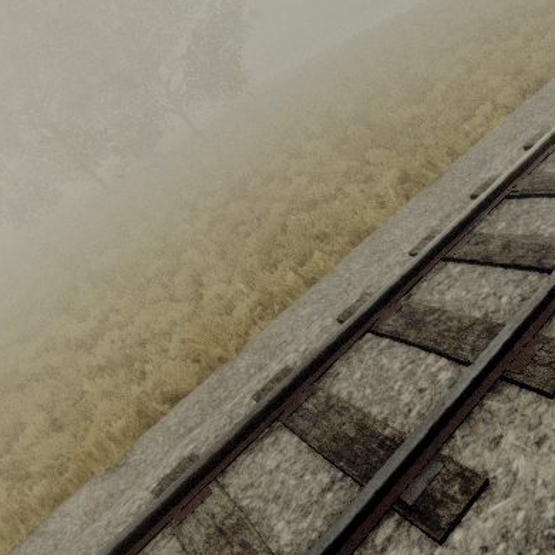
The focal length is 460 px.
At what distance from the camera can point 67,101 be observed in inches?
1188

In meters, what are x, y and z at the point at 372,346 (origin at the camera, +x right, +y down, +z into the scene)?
(0.92, 0.67, 4.25)

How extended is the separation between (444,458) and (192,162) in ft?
73.8

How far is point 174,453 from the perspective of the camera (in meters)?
4.62

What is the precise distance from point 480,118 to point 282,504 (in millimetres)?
8219

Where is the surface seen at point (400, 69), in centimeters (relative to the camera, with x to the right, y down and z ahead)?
(458, -749, 1710)

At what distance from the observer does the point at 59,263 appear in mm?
17848

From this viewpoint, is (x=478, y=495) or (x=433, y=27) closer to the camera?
(x=478, y=495)

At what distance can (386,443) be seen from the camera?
3134 mm

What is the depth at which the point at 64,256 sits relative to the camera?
18945 mm

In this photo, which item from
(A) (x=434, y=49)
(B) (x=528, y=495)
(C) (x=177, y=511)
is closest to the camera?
(B) (x=528, y=495)

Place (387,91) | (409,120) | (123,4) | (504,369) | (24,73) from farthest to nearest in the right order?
(123,4) > (24,73) > (387,91) > (409,120) > (504,369)

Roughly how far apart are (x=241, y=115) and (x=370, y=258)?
27.2 m

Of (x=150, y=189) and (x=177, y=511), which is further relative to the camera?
(x=150, y=189)

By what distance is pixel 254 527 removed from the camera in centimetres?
320

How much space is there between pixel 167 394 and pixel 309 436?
11.6ft

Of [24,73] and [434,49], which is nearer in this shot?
[434,49]

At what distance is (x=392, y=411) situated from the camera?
343 cm

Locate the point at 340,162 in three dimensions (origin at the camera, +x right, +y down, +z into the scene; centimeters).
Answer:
(147, -250, 1041)

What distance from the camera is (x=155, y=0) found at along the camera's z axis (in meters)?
31.4

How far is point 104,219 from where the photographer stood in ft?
77.8

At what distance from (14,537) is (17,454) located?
82.0 inches
